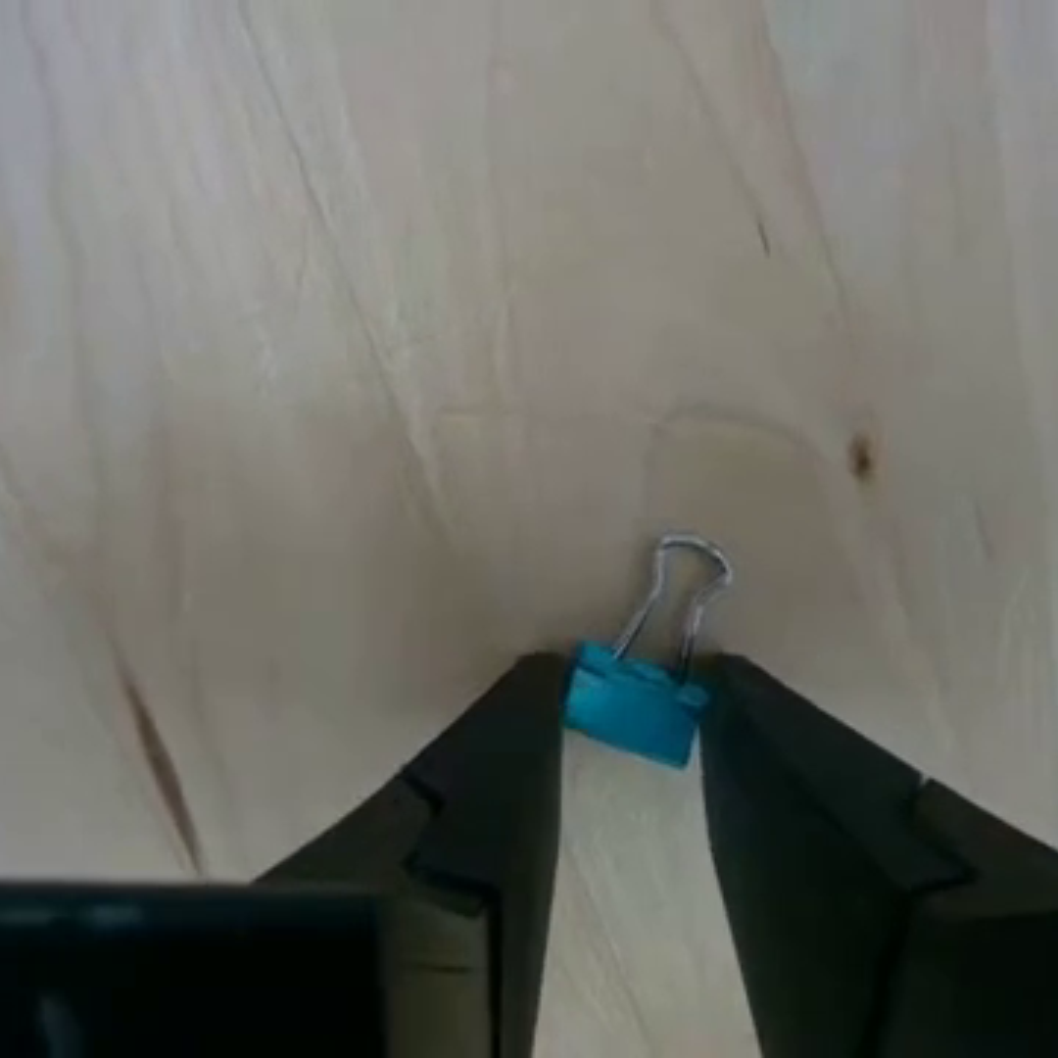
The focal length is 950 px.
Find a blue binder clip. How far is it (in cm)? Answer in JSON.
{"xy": [636, 703], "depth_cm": 10.4}
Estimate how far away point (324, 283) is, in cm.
10.1
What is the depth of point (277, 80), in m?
0.096
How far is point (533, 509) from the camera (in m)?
0.107
